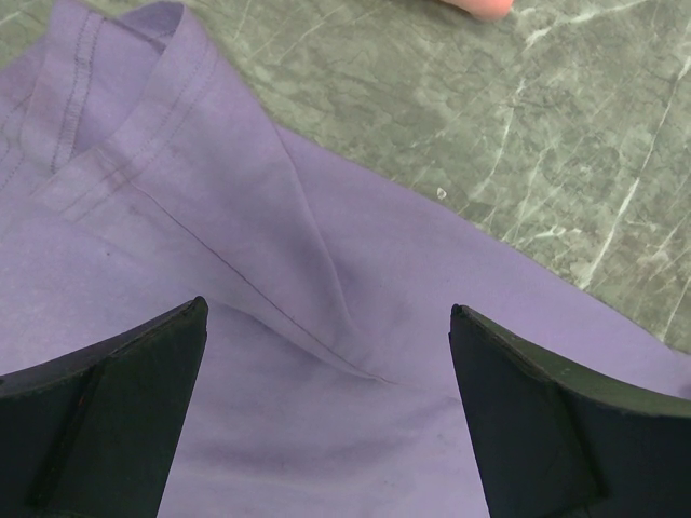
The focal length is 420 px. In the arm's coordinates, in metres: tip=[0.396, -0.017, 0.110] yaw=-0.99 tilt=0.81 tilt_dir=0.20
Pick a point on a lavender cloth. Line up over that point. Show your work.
Lavender cloth: pixel (154, 191)
Spot straight below the gripper: (271, 269)
Gap right in the image ~ -0.059 m
Gap up in the image ~ 0.042 m
Image right, in the arm's axes = (cos(yaw), sin(yaw)) = (cos(-0.99), sin(-0.99)) = (0.549, -0.836)
Image up, in the arm's axes = (-sin(yaw), cos(yaw)) = (0.836, 0.549)
Move = gap right * image right + gap up * image up = -0.059 * (0.549, -0.836) + 0.042 * (0.836, 0.549) = (0.003, 0.072) m
Target = tip + move = (0.396, -0.017) + (0.003, 0.072) = (0.399, 0.055) m
Length of the move = sqrt(0.003**2 + 0.072**2) = 0.072 m
Lined up before moving (within 0.02 m)? 0.072 >= 0.02, so no
